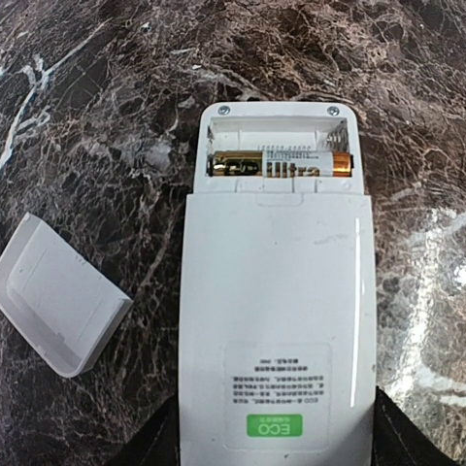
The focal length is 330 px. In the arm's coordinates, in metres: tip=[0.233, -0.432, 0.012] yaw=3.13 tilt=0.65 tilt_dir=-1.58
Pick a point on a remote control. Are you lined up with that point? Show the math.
Remote control: pixel (276, 320)
Going straight down, the gripper lands at: (275, 410)
Gap right in the picture ≈ 0.001 m
Gap up in the picture ≈ 0.029 m
Picture right, in the arm's axes = (cos(yaw), sin(yaw)) = (cos(3.13), sin(3.13)) = (-1.000, 0.012)
Picture up, in the arm's axes = (-sin(yaw), cos(yaw)) = (-0.012, -1.000)
Move = gap right * picture right + gap up * picture up = 0.001 * (-1.000, 0.012) + 0.029 * (-0.012, -1.000) = (-0.001, -0.029) m
Goal = tip + move = (0.233, -0.432) + (-0.001, -0.029) = (0.232, -0.461) m
Length of the move = sqrt((-0.001)^2 + (-0.029)^2) = 0.029 m
Lined up (within 0.02 m)? 0.029 >= 0.02, so no
